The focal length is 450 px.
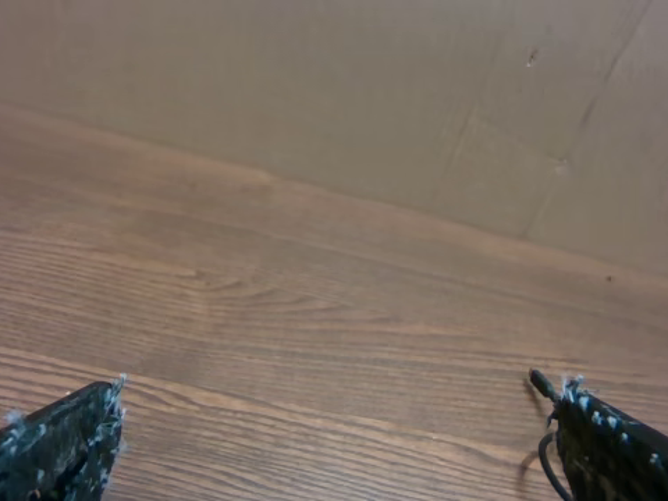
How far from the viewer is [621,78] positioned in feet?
1.771

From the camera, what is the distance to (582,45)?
52.4 cm

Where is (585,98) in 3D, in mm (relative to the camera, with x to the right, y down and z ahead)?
(313, -190, 552)

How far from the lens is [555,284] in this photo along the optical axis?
541mm

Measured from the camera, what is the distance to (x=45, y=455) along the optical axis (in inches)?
2.89

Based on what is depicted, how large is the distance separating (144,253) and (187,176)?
169mm

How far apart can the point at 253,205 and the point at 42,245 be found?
0.700ft

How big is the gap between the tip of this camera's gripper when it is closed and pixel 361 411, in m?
0.225

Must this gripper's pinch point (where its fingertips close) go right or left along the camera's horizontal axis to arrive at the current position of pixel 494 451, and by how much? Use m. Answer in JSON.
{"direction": "right", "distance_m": 0.109}

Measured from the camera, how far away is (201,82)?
1.840 feet

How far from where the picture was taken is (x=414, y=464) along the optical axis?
11.09 inches

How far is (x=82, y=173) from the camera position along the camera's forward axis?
483 millimetres

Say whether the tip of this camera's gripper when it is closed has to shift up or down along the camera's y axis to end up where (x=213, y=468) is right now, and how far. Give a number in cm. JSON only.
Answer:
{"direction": "down", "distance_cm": 8.6}

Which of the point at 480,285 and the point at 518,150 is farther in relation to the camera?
the point at 518,150

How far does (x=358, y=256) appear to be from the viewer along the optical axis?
1.573ft

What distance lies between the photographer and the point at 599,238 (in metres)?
0.645

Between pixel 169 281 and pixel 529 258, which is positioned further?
pixel 529 258

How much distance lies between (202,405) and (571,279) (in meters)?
0.478

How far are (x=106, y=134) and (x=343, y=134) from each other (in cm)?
30.1

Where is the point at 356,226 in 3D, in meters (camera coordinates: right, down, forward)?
(0.027, -0.029, 0.539)

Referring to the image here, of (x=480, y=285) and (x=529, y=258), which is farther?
(x=529, y=258)

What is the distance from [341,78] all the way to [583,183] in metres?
0.356

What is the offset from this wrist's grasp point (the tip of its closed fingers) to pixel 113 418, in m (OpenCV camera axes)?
(-0.048, 0.001, 0.000)

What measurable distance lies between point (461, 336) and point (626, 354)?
18.9 centimetres

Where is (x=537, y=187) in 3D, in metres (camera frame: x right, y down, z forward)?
(0.279, -0.087, 0.611)

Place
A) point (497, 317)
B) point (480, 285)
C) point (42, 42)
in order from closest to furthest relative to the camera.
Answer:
point (497, 317) < point (480, 285) < point (42, 42)

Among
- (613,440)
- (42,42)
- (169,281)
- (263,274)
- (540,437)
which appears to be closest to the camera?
(613,440)
